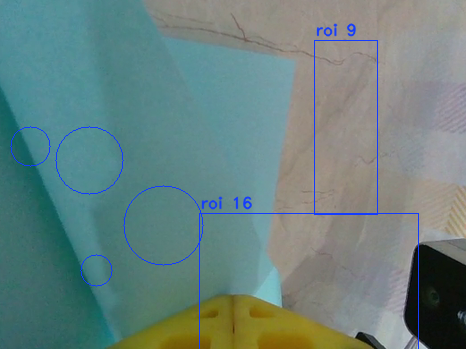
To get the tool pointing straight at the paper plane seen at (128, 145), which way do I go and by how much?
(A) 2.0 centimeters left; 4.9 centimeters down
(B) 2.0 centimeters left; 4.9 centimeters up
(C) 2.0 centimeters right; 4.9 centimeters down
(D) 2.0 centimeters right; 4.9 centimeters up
B
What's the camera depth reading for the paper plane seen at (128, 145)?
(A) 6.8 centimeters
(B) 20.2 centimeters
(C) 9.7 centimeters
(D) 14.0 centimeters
A
